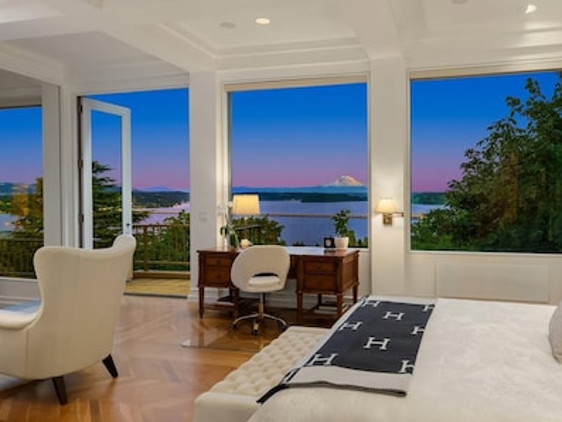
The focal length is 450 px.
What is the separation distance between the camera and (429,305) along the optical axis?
2918 millimetres

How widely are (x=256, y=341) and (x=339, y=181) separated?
2.83 metres

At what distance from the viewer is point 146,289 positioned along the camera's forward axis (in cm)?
708

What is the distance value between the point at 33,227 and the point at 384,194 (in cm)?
504

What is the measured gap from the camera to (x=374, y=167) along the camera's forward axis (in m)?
4.99

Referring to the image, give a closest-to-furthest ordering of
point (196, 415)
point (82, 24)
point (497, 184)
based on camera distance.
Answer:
point (196, 415), point (82, 24), point (497, 184)

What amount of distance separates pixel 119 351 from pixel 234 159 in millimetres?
2820

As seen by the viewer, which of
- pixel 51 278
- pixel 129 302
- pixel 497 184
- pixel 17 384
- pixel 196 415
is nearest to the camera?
pixel 196 415

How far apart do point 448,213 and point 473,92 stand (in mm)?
1861

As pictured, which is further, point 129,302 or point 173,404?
point 129,302

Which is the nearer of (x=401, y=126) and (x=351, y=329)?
(x=351, y=329)

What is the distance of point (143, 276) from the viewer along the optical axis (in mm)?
8237

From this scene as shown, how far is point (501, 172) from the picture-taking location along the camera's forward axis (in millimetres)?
5067

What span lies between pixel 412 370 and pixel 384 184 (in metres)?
3.35

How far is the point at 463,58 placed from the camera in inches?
184

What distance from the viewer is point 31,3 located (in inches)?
162

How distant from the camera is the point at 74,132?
6484 mm

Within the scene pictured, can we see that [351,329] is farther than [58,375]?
No

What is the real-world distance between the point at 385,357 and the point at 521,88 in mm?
4537

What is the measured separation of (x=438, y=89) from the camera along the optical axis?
6.27 meters

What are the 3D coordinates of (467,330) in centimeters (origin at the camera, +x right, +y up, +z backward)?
(101, -65, -231)

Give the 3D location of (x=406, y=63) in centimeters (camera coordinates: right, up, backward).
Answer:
(143, 167, -491)

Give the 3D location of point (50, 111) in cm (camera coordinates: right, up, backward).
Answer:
(-301, 133, -650)
